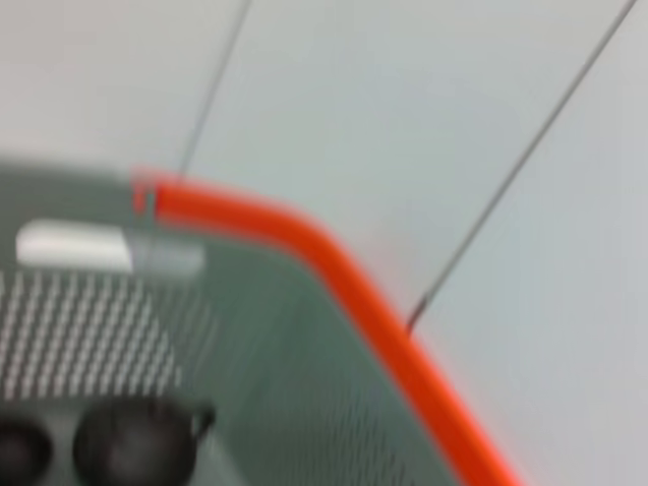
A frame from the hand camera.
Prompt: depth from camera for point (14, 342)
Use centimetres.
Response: 37.8 centimetres.

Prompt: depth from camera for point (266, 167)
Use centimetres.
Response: 54.4 centimetres.

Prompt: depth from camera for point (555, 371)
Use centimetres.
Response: 31.4 centimetres.

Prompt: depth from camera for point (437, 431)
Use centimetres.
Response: 34.2 centimetres.

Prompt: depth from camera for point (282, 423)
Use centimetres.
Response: 44.1 centimetres.

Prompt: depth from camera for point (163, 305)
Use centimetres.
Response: 41.4 centimetres.

